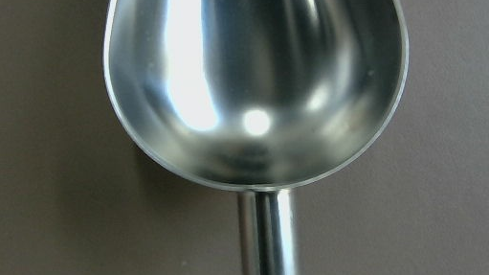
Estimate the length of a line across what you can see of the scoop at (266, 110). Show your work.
True size: about 8.9 cm
Edge pixels: (115, 110), (394, 110)
Apparent size = 394 - 115 = 279 px
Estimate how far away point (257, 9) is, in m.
0.160
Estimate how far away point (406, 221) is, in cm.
18.1
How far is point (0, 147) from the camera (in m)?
0.182
